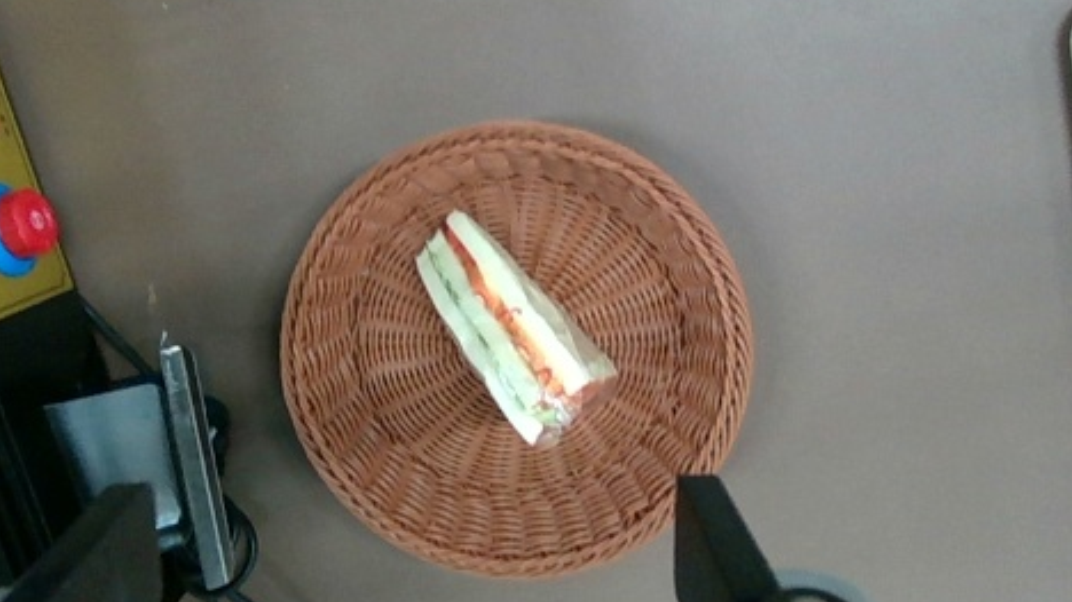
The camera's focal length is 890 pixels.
Edge to edge, how wide is the round reddish-brown basket near (365, 415)? -> 29.3 cm.
How far is the red button near (28, 225) located from the sandwich near (507, 323)? -> 29.3 cm.
Okay, the sandwich near (507, 323) versus the round reddish-brown basket near (365, 415): which one's closer to the camera? -> The sandwich.
